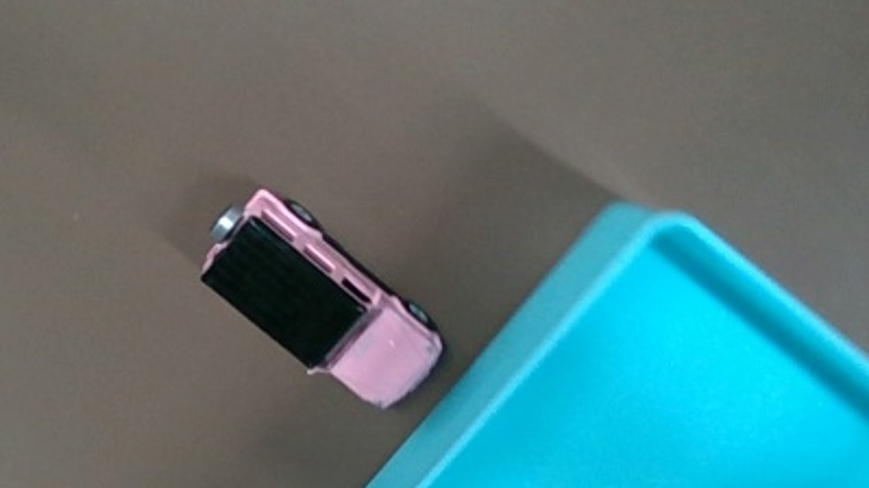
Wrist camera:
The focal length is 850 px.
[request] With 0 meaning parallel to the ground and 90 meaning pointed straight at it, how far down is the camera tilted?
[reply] 78 deg.
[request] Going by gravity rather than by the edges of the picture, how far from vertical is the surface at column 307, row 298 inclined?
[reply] 88 deg.
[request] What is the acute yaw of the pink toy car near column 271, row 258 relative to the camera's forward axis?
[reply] 48 deg.
